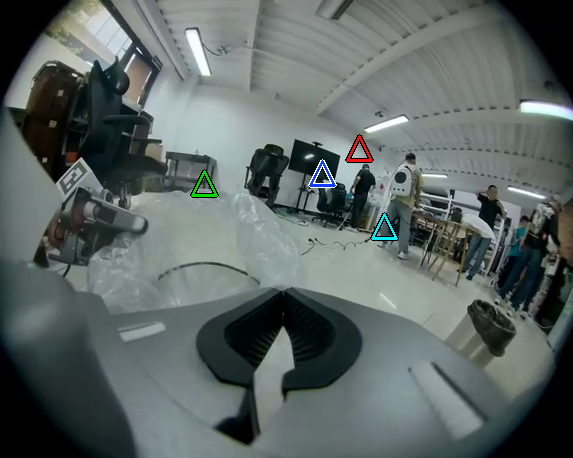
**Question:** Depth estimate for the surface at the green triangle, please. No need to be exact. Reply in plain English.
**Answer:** Seen from the camera, the surface at the green triangle lies at a depth of 247 centimeters.

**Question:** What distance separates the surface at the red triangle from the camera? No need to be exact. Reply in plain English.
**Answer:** In this image, the depth of the surface at the red triangle is roughly 353 centimeters.

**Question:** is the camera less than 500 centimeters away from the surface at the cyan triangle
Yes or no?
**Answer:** Yes.

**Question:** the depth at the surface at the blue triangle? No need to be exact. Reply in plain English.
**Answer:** The distance from the camera to the surface at the blue triangle is 277 centimeters.

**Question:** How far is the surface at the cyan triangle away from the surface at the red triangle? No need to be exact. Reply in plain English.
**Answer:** A straight line from the surface at the cyan triangle to the surface at the red triangle would be 291 centimeters long.

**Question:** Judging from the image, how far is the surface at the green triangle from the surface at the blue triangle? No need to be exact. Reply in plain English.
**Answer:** A straight line from the surface at the green triangle to the surface at the blue triangle would be 250 centimeters long.

